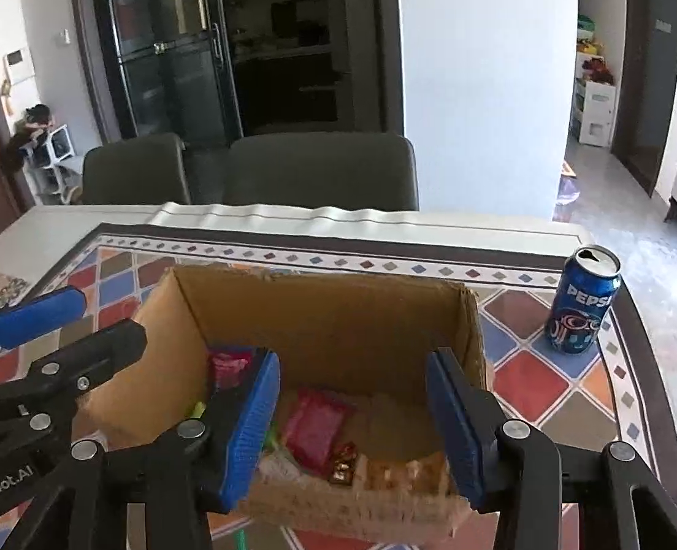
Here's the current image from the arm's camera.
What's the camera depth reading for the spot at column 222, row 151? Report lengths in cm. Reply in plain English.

Depth: 164.2 centimetres.

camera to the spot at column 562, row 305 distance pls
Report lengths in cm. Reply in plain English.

About 32.9 centimetres.

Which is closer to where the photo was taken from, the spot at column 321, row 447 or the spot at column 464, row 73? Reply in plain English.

The spot at column 321, row 447, I think.

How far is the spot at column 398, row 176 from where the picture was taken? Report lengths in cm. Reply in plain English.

Its depth is about 62.2 centimetres.

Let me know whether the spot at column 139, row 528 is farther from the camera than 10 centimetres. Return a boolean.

true

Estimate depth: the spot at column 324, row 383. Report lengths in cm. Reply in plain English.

It's about 33.6 centimetres away.

